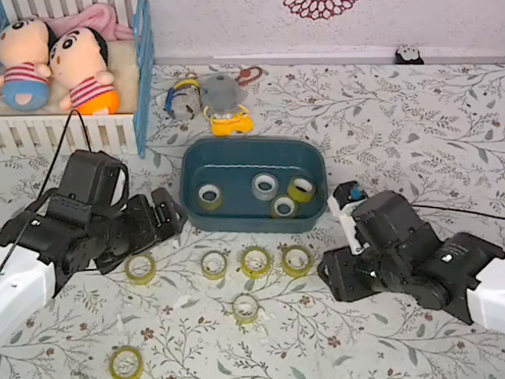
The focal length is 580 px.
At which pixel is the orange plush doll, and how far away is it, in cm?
(79, 57), 104.7 cm
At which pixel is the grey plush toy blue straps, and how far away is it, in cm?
(183, 99), 111.0 cm
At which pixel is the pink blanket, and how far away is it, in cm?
(103, 17), 112.6 cm
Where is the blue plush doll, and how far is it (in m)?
(23, 46), 1.074 m
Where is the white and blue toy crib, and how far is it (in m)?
(67, 59), 1.047 m
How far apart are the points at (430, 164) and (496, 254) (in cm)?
50.7
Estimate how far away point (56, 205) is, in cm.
64.7
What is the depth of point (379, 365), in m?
0.851
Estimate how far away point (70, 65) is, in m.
1.048
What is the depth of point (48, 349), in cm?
86.4
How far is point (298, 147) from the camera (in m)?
1.028
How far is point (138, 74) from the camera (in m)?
1.089
